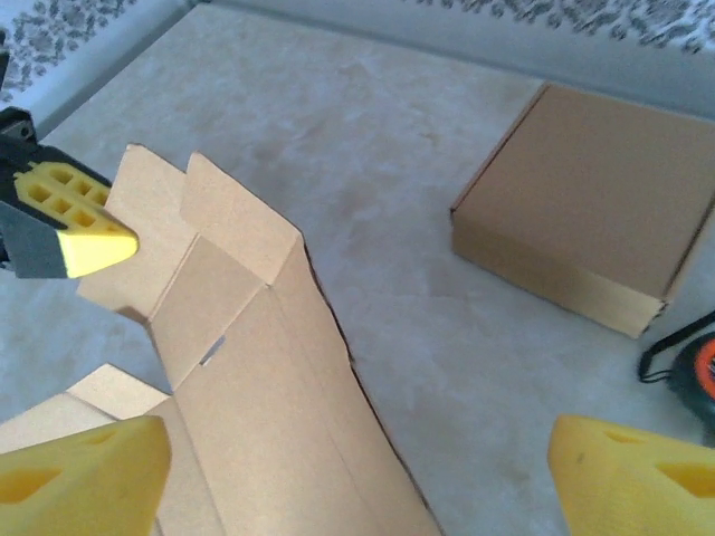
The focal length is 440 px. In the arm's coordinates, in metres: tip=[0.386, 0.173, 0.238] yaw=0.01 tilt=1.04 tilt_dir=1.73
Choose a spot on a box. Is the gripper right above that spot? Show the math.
Box: at (587, 209)
Where the gripper would land: (405, 479)
Gap right in the picture ≈ 0.121 m
Gap up in the picture ≈ 0.179 m
Picture right, in the arm's axes = (cos(yaw), sin(yaw)) = (cos(0.01), sin(0.01)) = (1.000, 0.010)
Picture up, in the arm's axes = (-sin(yaw), cos(yaw)) = (-0.010, 1.000)
Move = gap right * picture right + gap up * picture up = 0.121 * (1.000, 0.010) + 0.179 * (-0.010, 1.000) = (0.119, 0.180) m
New position = tip + move = (0.386, 0.173) + (0.119, 0.180) = (0.505, 0.353) m
Distance to move = sqrt(0.119^2 + 0.180^2) = 0.216 m
Lined up (within 0.02 m)? 0.216 >= 0.02, so no
